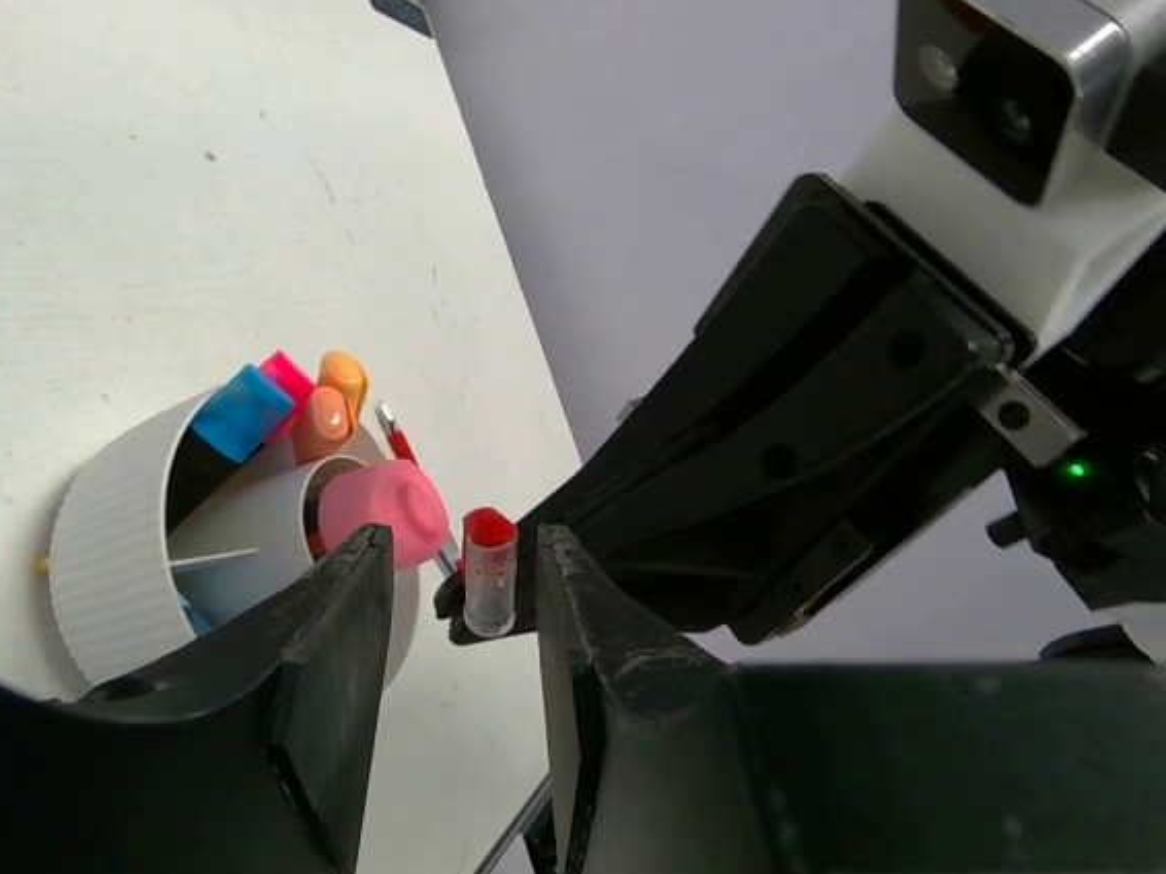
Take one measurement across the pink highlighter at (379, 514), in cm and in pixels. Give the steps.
Real size ≈ 4.9 cm
Endpoints: (318, 514), (446, 514)
Size in pixels = 446 − 318 = 128 px
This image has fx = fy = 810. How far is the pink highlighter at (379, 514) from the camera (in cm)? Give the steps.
Distance from the camera = focal length × real size ÷ size in pixels = 810 × 4.9 ÷ 128 = 31.0 cm
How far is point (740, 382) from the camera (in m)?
0.176
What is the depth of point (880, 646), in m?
0.797
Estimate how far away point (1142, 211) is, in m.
0.149
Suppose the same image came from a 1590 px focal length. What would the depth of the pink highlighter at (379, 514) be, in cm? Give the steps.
Distance from the camera = focal length × real size ÷ size in pixels = 1590 × 4.9 ÷ 128 = 60.9 cm
